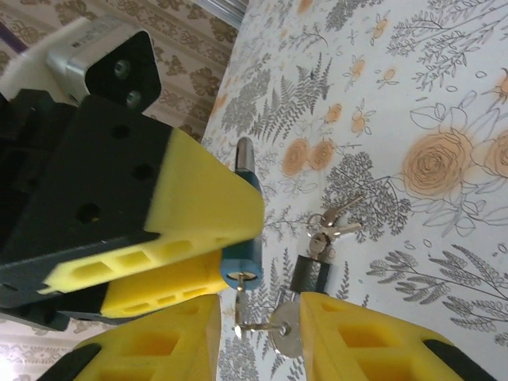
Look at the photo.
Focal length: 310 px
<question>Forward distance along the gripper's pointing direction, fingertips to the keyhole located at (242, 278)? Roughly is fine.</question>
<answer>0.02 metres</answer>
